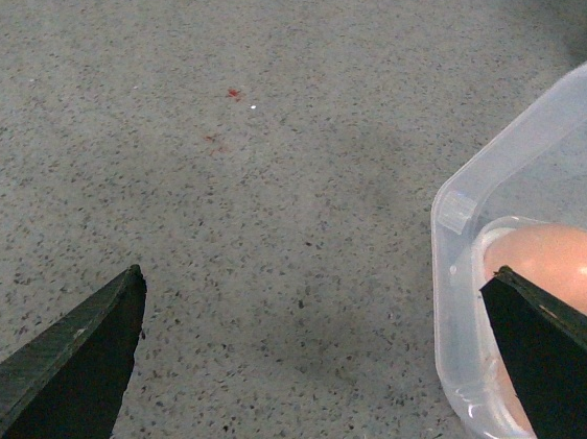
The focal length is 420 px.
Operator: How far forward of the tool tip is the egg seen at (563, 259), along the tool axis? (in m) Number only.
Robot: 0.042
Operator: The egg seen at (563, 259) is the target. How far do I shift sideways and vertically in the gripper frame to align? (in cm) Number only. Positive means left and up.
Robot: [-9.7, -2.7]
